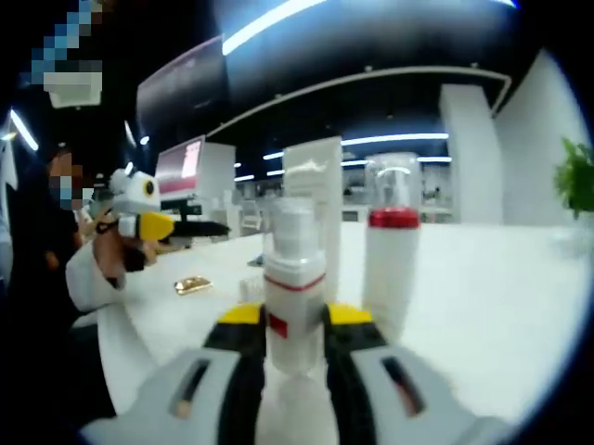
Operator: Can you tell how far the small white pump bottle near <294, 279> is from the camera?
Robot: About 9 cm.
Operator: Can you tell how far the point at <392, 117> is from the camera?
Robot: About 327 cm.
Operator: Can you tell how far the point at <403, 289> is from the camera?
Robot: About 11 cm.
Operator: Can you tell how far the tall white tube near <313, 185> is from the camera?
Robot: About 15 cm.
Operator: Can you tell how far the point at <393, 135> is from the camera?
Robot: About 400 cm.
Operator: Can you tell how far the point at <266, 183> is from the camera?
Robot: About 516 cm.
